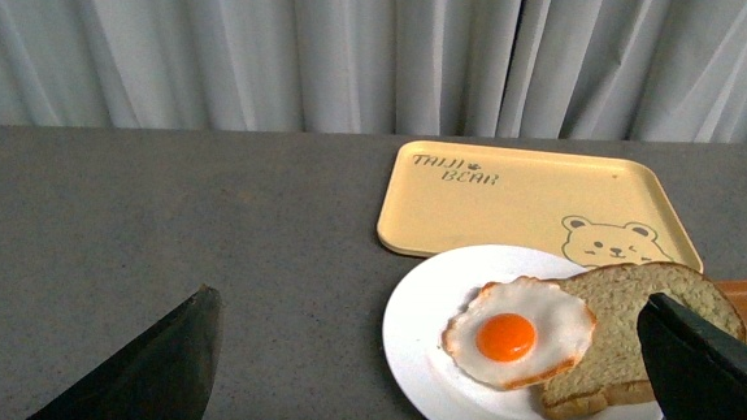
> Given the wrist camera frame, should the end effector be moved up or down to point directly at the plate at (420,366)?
Down
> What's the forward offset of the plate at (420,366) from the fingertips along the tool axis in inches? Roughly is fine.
7 inches
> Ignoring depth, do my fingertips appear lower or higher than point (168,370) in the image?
Higher
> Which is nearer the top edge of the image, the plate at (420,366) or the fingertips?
The fingertips
